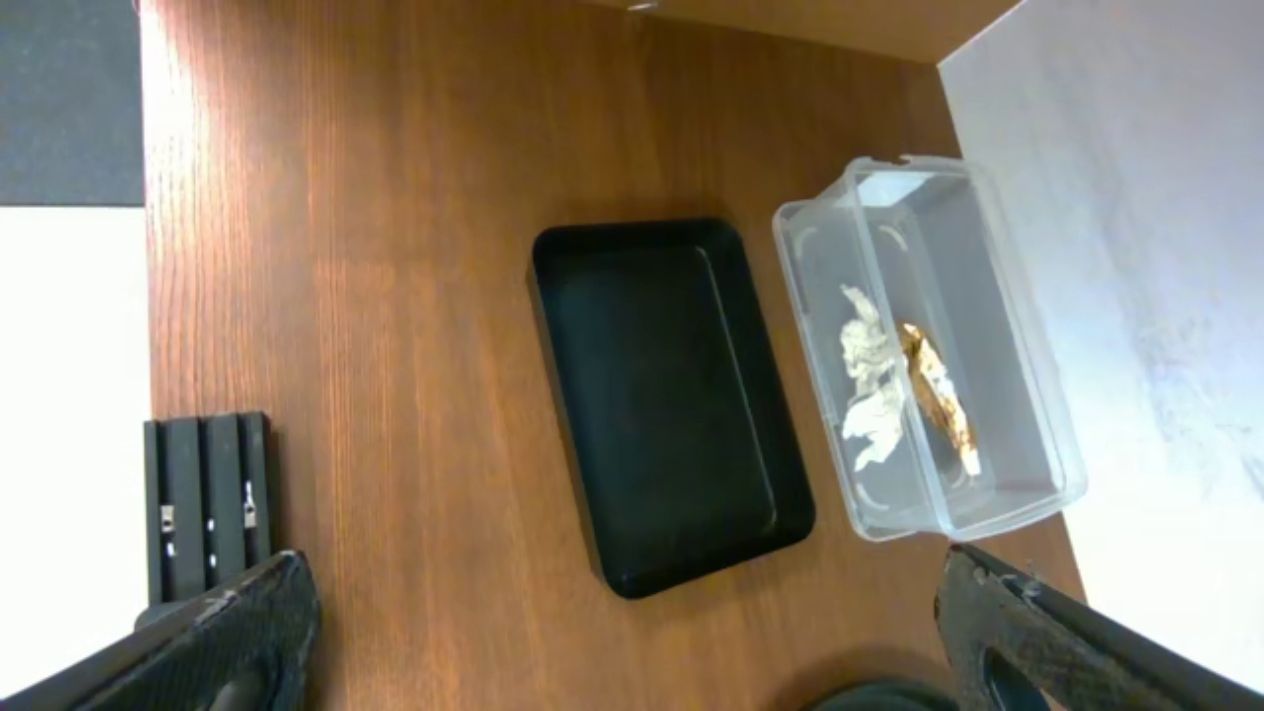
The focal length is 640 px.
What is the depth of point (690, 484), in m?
0.516
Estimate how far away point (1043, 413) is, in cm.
58.9
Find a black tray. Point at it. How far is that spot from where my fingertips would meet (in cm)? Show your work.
Where the fingertips would meet: pixel (628, 582), depth ≈ 9.5 cm
Black tray: pixel (674, 415), depth ≈ 52.5 cm
Forward = object depth − fingertip depth = 52.5 − 9.5 = 43.0 cm
Right of the fingertips ≈ 3.3 cm
Down from the fingertips ≈ 1.5 cm
Straight-line distance = √(forward² + right² + down²) = √(43.0² + 3.3² + 1.5²) = 43.2 cm
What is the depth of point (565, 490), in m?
0.474
